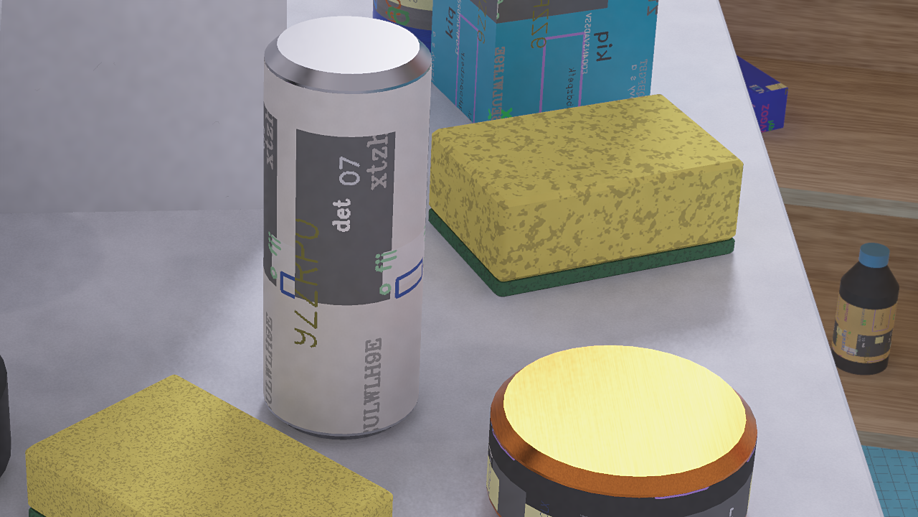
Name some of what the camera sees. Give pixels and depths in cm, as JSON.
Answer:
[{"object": "can", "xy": [344, 224], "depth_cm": 73.8}]

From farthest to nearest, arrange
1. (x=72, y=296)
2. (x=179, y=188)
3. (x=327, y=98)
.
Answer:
(x=179, y=188) → (x=72, y=296) → (x=327, y=98)

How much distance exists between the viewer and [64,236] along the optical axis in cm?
89.8

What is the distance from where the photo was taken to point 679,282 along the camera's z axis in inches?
34.90

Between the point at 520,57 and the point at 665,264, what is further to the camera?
the point at 520,57

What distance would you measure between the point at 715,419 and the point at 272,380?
0.491ft

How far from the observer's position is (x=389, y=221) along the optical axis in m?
0.743

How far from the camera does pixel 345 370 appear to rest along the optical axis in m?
0.764

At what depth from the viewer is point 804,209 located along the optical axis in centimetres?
257.2

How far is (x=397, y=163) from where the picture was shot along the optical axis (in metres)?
0.735

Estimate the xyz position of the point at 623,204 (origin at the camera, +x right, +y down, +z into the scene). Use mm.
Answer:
(62, -20, 873)

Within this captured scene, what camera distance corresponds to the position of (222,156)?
0.911 metres

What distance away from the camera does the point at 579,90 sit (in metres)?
0.994

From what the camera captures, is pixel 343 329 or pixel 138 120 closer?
pixel 343 329

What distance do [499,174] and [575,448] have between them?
176mm

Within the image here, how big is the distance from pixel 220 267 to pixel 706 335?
7.26 inches

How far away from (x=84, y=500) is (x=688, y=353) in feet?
0.791

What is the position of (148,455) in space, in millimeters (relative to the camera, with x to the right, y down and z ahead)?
(-95, 60, 718)
